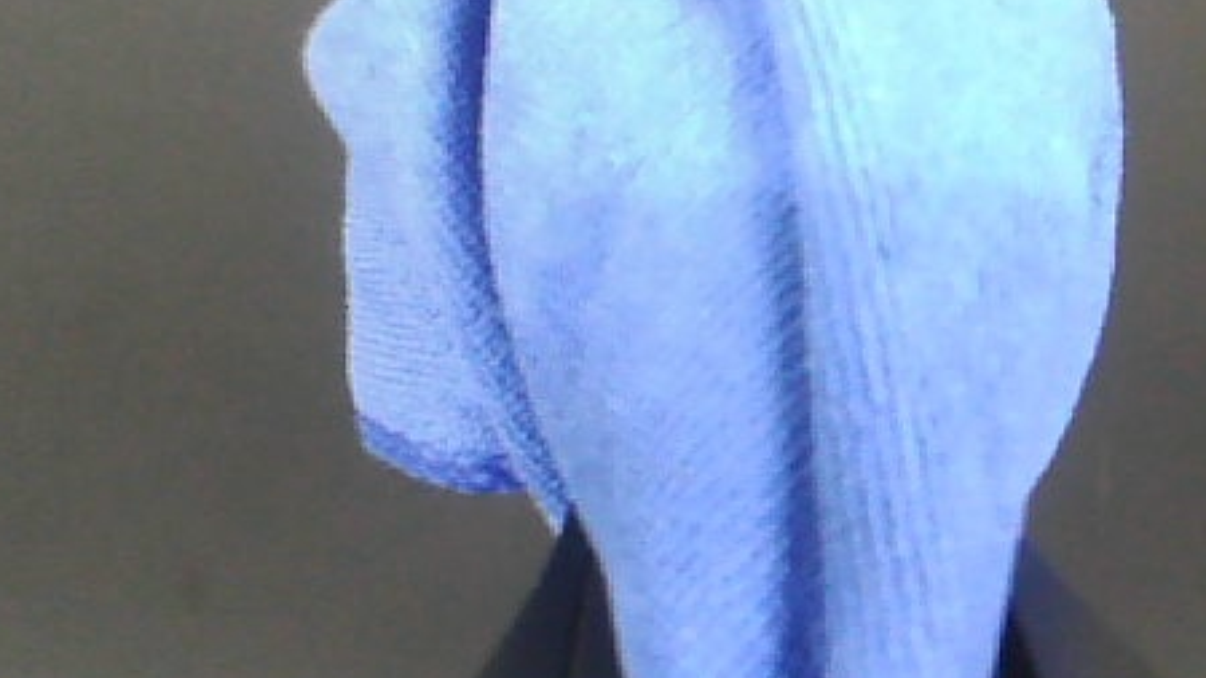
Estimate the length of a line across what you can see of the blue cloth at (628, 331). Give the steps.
Physical span ≈ 7.5 cm
Opposite edges: (348, 371), (1113, 263)
Span in the image = √((1113 - 348)² + (371 - 263)²) = 773 px
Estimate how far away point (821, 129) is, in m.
0.094
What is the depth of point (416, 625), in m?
0.301
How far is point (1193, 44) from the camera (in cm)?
40.6
